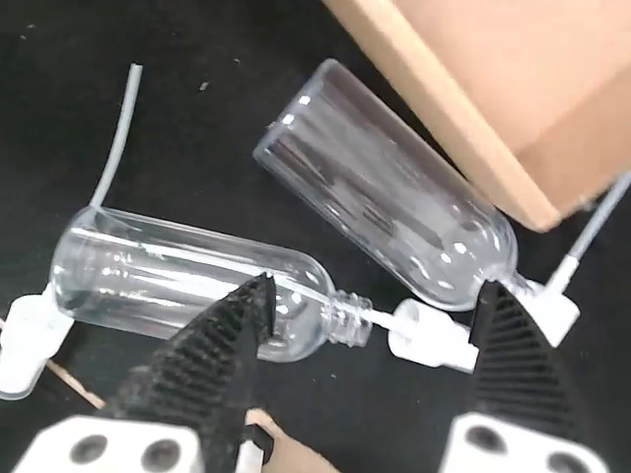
Where along the depth axis is the surface at (x=328, y=38), counting from the camera?

16.5 cm, roughly.

Give me the depth of the surface at (x=375, y=275).

It's about 19.0 cm away.

What distance separates the surface at (x=419, y=223) from the camera?

I'd estimate 15.5 cm.

How far off is the surface at (x=107, y=263) from whoever took this picture?

Close to 15.4 cm.

Between the surface at (x=412, y=90) and the surface at (x=506, y=381), which is at greater depth?

It's the surface at (x=412, y=90).

